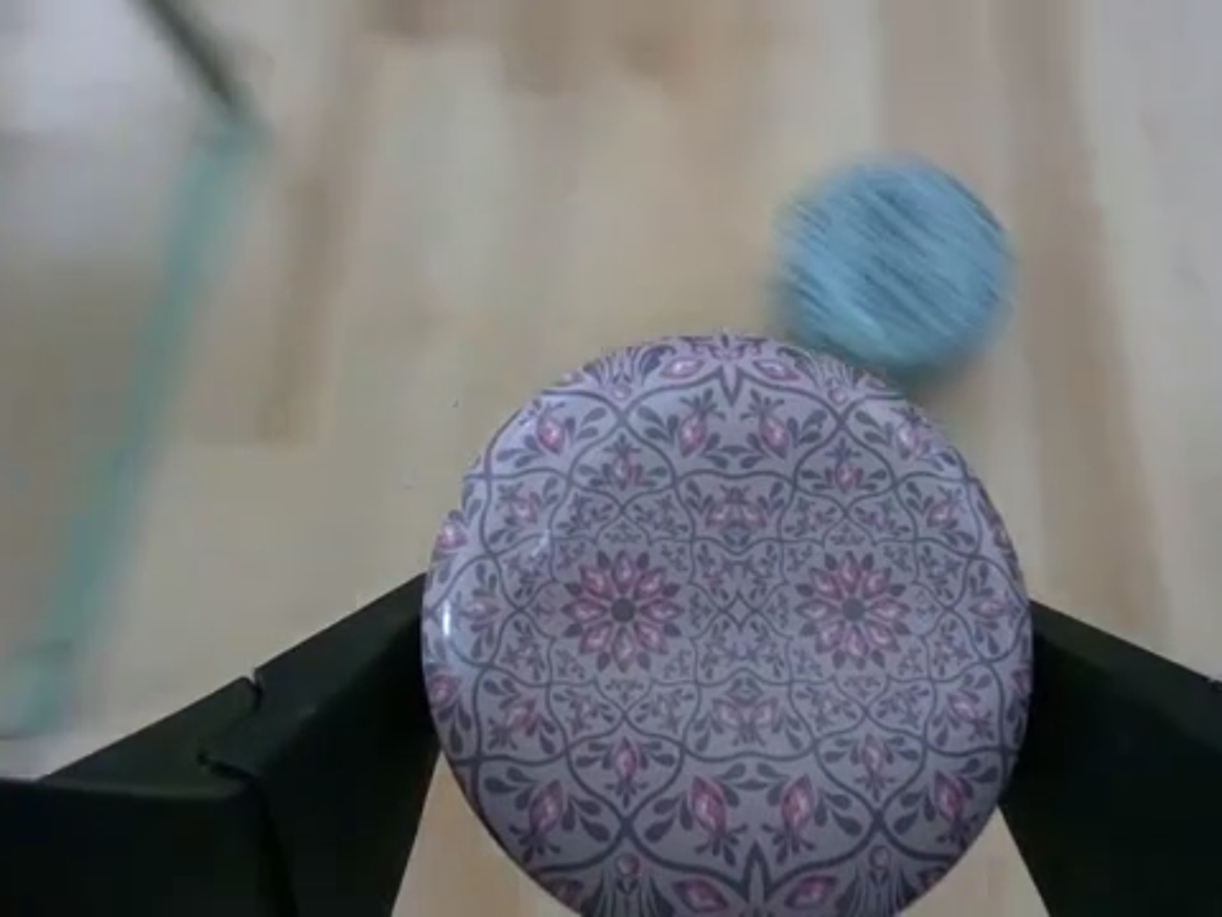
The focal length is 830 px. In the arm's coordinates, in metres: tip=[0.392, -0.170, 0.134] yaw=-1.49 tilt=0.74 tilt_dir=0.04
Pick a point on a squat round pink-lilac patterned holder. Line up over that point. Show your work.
Squat round pink-lilac patterned holder: pixel (726, 602)
Going straight down, the gripper lands at: (704, 609)
Gap right in the image ≈ -0.001 m
Gap up in the image ≈ -0.006 m
Image right, in the arm's axes = (cos(yaw), sin(yaw)) = (cos(-1.49), sin(-1.49)) = (0.081, -0.997)
Image up, in the arm's axes = (-sin(yaw), cos(yaw)) = (0.997, 0.081)
Move = gap right · image right + gap up · image up = -0.001 · (0.081, -0.997) + (-0.006) · (0.997, 0.081) = (-0.006, 0.001) m
Goal = tip + move = (0.392, -0.170) + (-0.006, 0.001) = (0.386, -0.169) m
Distance to move = √((-0.006)² + 0.001²) = 0.006 m
Lined up to begin with (within 0.02 m)? 0.006 < 0.02, so yes
